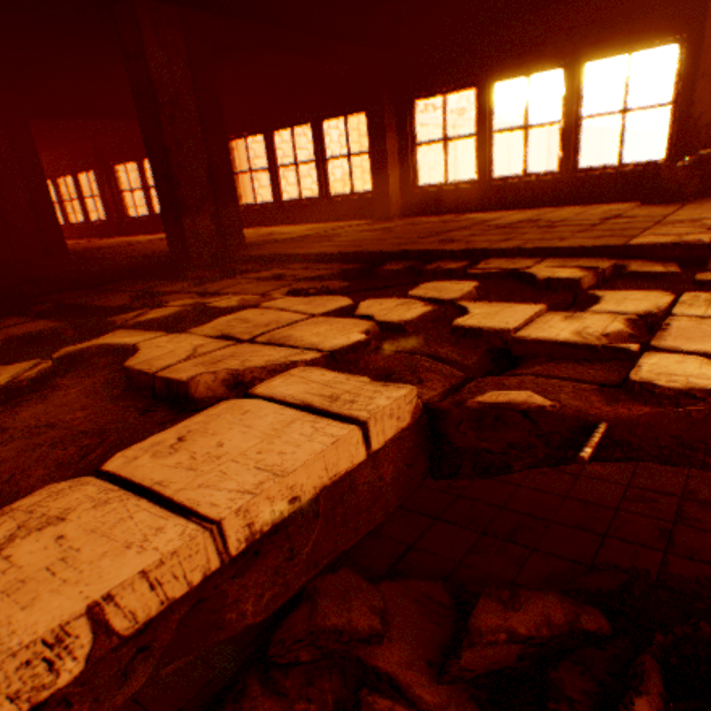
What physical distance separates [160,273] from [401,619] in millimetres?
4941

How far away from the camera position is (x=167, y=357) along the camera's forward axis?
2.33 meters

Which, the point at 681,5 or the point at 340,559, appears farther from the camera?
the point at 681,5

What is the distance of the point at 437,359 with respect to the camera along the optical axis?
2.29 meters

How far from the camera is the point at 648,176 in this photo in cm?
713

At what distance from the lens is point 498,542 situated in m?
5.33

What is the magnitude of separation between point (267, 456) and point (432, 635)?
2890mm

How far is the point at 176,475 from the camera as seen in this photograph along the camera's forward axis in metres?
1.27

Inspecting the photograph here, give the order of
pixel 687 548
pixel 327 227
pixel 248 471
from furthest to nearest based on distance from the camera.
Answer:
pixel 327 227 > pixel 687 548 > pixel 248 471

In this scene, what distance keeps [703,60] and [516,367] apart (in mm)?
7171

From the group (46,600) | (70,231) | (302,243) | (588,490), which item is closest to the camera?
(46,600)

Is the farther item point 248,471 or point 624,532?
point 624,532

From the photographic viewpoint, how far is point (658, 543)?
5071 mm

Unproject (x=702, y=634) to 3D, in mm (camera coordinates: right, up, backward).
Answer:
(2029, -1638, -2864)

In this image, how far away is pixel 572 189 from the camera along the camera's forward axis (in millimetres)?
8556

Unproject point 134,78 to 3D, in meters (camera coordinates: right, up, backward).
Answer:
(-2.48, 3.06, -6.21)

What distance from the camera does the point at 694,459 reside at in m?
1.78

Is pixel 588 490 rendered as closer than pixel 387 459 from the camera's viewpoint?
No

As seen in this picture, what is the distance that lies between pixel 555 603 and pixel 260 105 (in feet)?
37.1

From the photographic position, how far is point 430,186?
1003 centimetres

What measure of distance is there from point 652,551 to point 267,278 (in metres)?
4.62

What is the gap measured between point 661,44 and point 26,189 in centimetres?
1028

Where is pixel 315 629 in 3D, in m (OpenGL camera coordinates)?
(-0.25, -1.73, -3.06)
